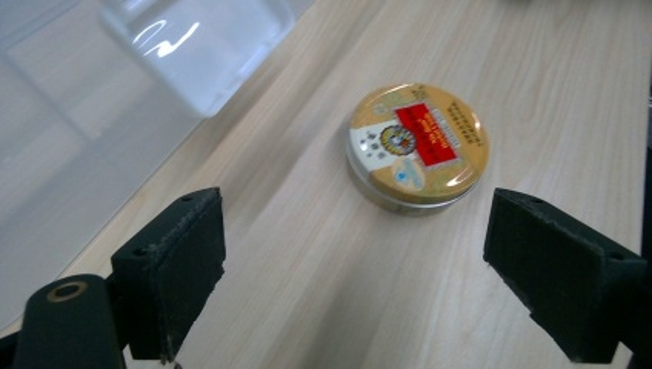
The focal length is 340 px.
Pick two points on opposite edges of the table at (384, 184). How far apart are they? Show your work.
Real span ≈ 27.3 cm
Edge pixels: (145, 184), (642, 184)
Span in the image = 642 - 145 = 497 px
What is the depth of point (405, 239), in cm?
16.6
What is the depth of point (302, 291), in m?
0.152
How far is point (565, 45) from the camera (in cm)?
23.9
